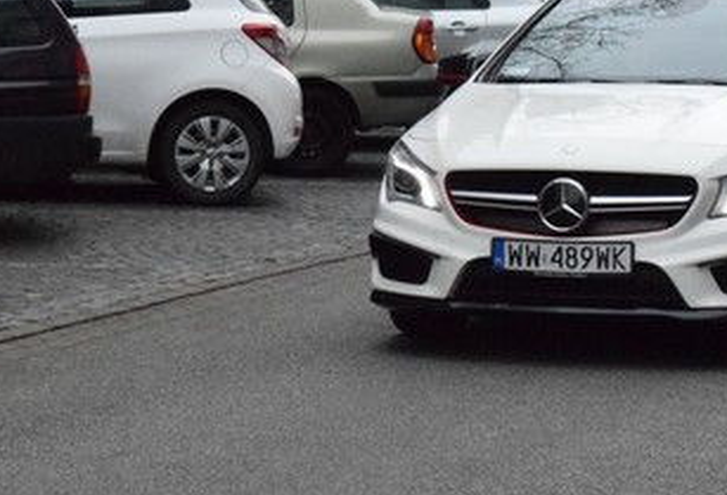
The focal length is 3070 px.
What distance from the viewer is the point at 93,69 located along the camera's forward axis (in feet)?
59.4

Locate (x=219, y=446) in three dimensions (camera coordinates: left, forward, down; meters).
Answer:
(0.45, 9.55, 0.62)

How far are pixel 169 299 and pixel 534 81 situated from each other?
2176 millimetres

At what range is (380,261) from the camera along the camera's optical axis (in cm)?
1188

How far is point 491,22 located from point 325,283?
861 cm

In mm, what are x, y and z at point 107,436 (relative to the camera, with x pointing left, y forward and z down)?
(813, 9771, 602)

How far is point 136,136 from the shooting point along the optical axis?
1834cm

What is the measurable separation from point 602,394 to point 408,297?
1212mm

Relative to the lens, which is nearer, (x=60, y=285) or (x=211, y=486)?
(x=211, y=486)

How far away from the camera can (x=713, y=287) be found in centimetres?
1126

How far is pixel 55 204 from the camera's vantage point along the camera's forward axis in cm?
1842

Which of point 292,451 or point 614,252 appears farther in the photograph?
point 614,252

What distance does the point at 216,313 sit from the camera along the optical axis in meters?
13.3

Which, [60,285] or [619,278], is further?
[60,285]

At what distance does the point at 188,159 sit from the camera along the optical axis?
18.5m

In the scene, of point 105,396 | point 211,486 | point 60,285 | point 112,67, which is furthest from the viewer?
point 112,67

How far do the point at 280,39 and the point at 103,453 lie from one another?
9.39 m

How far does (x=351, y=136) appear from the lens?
69.8 feet

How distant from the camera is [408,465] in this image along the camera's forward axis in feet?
30.2

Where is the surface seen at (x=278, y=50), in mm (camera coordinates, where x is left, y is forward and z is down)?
(517, 18592, -1192)

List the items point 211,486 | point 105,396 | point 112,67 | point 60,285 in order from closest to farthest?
point 211,486, point 105,396, point 60,285, point 112,67

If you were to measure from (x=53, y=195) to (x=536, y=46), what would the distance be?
657 centimetres

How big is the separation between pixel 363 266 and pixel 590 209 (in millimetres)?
4192
